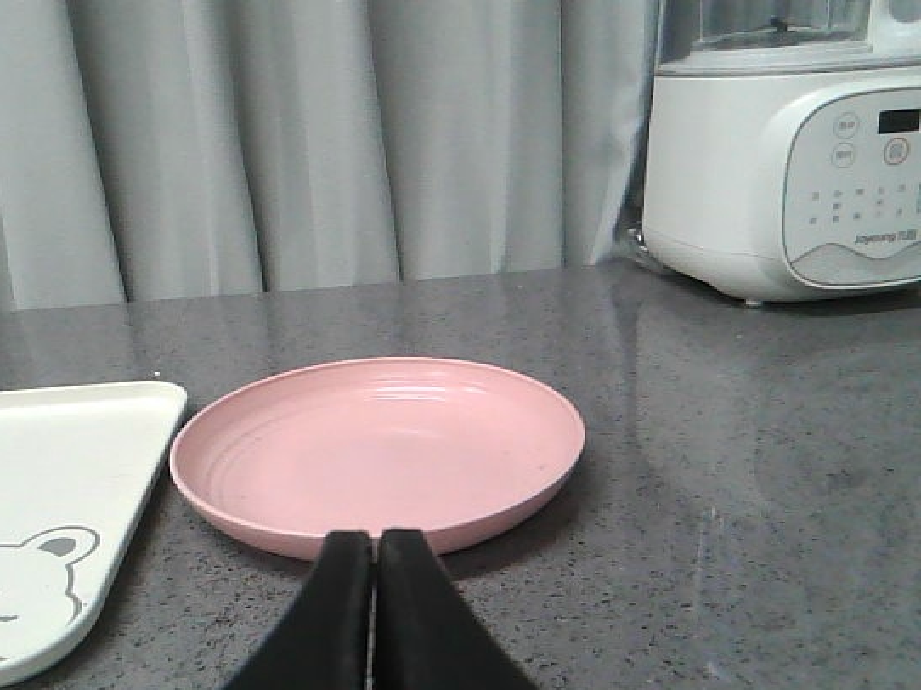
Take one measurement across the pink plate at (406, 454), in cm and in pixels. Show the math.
True span: about 18.9 cm
Edge pixels: (170, 467), (581, 446)
Span in the image = sqrt((581 - 170)^2 + (467 - 446)^2) = 412 px
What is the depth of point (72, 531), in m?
0.387
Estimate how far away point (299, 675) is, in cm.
7.9
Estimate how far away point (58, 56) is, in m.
0.701
